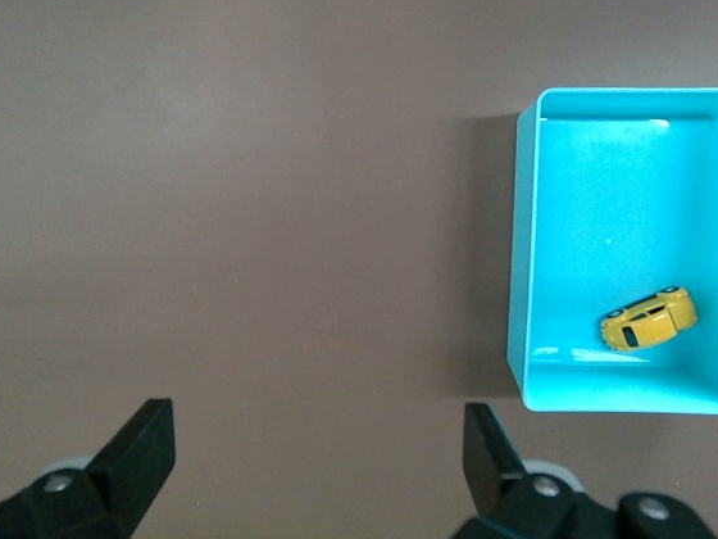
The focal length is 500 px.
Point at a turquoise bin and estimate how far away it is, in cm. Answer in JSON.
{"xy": [639, 182], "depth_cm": 57.0}
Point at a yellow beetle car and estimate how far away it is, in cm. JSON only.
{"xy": [650, 321], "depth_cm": 55.1}
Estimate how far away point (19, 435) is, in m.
0.637
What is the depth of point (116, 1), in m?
0.575
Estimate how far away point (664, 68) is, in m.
0.558
